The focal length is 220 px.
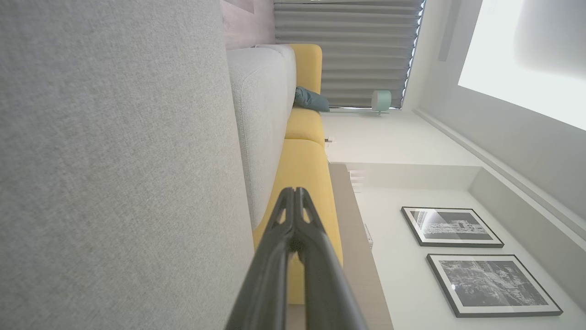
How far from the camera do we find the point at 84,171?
125mm

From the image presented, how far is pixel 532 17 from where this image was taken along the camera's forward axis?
1899 mm

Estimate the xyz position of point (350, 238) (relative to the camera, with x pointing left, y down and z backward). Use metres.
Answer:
(-0.337, 0.372, -1.309)

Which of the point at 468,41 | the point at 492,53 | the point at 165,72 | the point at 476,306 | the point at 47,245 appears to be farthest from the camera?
the point at 468,41

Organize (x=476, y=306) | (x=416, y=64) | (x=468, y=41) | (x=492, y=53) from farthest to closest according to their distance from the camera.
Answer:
(x=416, y=64)
(x=468, y=41)
(x=492, y=53)
(x=476, y=306)

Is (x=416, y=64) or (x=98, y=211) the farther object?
(x=416, y=64)

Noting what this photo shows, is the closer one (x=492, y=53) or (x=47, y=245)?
(x=47, y=245)

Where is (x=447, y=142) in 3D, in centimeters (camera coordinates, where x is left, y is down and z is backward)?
(-180.9, -37.8, -256.7)

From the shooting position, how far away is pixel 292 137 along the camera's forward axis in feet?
6.037

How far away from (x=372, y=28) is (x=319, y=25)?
77.9 cm

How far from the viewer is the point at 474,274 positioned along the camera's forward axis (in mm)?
1369

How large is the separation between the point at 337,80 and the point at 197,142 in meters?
3.767

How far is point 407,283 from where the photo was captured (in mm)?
1347

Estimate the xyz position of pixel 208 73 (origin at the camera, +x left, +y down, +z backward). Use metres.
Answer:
(0.107, -0.129, -0.282)

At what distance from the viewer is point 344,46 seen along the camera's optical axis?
336.5 cm

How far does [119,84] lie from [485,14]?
3.688 metres

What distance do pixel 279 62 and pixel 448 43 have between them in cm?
308.5

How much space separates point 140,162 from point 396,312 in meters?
1.447

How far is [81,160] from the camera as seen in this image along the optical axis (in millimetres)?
123

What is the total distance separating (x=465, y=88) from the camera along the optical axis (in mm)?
2654

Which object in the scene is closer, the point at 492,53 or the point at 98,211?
the point at 98,211

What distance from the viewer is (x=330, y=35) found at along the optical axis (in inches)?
129.88

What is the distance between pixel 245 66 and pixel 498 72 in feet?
9.622
